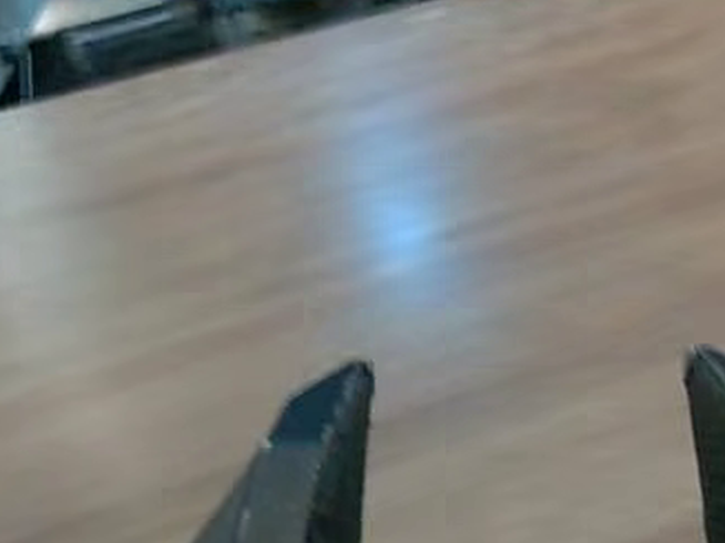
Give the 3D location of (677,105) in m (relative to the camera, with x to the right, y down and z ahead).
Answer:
(0.172, -0.091, 0.479)

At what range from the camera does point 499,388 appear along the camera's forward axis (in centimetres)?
31.4

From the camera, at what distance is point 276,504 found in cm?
8.0

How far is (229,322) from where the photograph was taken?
0.40 m

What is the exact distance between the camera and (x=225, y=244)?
46.3 cm

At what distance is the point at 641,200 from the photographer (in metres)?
0.40

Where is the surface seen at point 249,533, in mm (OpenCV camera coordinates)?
(-9, 22, 77)

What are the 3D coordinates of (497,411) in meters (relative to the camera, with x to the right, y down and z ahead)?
(0.046, 0.047, 0.305)

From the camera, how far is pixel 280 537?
7.6 cm

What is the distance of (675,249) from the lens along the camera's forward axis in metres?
0.36

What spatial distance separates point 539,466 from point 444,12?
560 millimetres

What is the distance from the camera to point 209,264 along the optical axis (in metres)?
0.45

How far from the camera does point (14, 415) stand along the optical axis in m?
0.38
